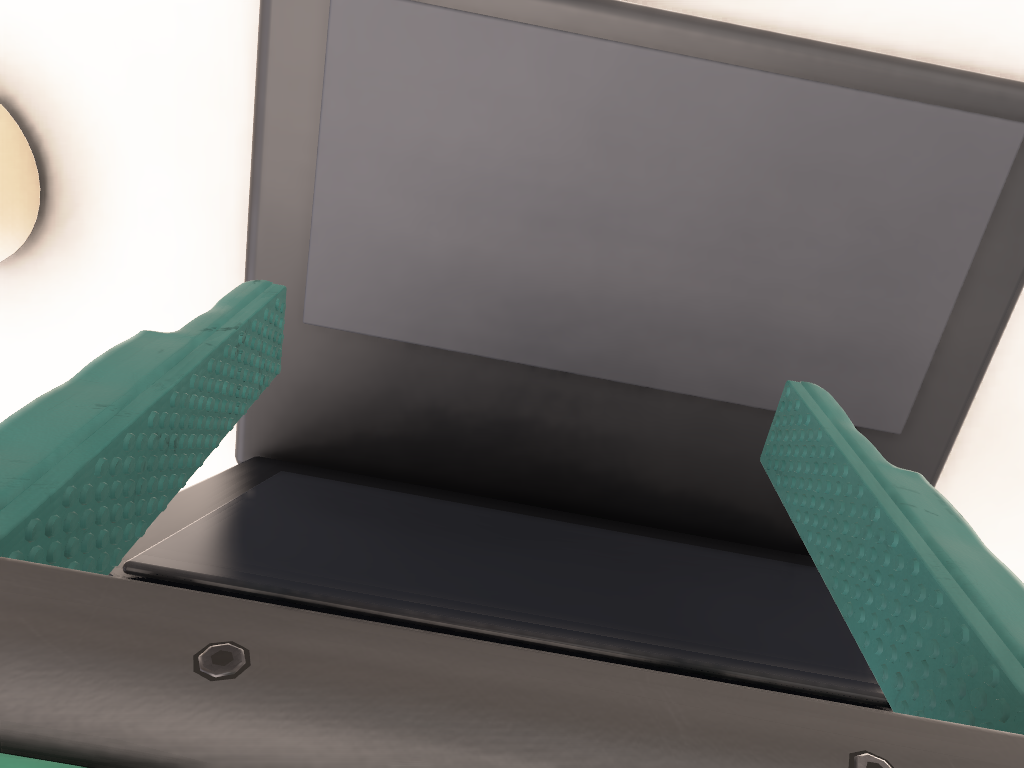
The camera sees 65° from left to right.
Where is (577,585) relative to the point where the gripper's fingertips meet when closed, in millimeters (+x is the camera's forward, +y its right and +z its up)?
(49, 16, -67)

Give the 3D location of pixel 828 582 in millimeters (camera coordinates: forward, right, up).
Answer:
(161, 64, -40)

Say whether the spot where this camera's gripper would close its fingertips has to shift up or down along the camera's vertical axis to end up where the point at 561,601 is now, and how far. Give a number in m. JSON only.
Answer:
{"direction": "down", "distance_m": 0.067}

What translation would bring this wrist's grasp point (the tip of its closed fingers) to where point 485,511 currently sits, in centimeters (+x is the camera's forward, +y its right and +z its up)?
(13.6, -1.6, -5.7)

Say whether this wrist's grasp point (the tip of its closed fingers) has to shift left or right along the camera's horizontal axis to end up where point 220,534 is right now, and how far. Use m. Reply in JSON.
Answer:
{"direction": "left", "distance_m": 0.092}

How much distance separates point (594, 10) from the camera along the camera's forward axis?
0.311 m

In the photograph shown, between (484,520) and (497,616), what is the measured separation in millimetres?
114

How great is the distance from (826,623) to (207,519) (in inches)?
8.07

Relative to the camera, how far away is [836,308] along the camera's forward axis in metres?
0.349

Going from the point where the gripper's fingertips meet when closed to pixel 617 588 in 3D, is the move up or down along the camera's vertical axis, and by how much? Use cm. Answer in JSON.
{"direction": "down", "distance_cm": 6.9}

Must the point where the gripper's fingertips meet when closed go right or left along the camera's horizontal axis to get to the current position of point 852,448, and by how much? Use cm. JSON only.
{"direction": "right", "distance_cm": 6.7}

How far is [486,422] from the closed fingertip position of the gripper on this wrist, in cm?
17.4

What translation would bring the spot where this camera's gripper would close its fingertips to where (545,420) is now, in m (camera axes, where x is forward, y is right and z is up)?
(0.170, 0.011, -0.020)

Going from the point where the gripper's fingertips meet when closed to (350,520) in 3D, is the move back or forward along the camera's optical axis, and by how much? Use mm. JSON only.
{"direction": "forward", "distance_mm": 78}

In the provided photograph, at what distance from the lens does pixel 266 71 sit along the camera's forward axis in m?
0.325

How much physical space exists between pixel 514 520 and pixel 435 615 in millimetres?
134

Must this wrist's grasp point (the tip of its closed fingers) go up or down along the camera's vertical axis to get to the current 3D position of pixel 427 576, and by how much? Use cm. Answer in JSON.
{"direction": "down", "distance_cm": 5.9}

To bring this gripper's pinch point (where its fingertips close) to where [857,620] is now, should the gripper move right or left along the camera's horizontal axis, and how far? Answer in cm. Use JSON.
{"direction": "right", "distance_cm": 5.9}

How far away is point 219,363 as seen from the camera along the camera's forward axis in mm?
160

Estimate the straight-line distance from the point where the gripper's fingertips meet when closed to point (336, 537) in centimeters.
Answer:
9.6
